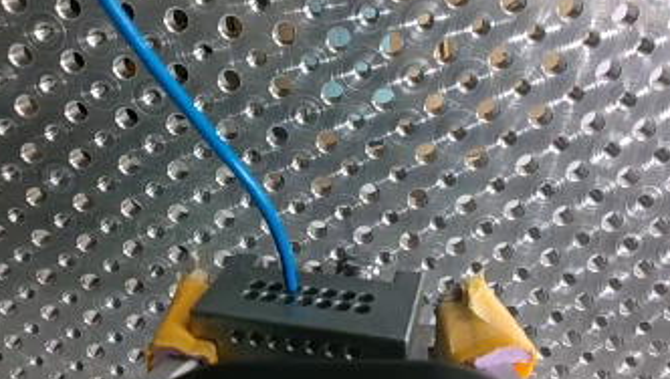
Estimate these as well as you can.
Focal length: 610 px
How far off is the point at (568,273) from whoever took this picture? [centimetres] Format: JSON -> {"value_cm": 26.6}
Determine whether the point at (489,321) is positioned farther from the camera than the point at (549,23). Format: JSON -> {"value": false}
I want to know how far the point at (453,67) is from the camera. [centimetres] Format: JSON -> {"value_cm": 23.2}
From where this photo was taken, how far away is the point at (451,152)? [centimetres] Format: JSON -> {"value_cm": 24.5}
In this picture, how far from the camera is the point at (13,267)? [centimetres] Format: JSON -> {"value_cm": 27.5}
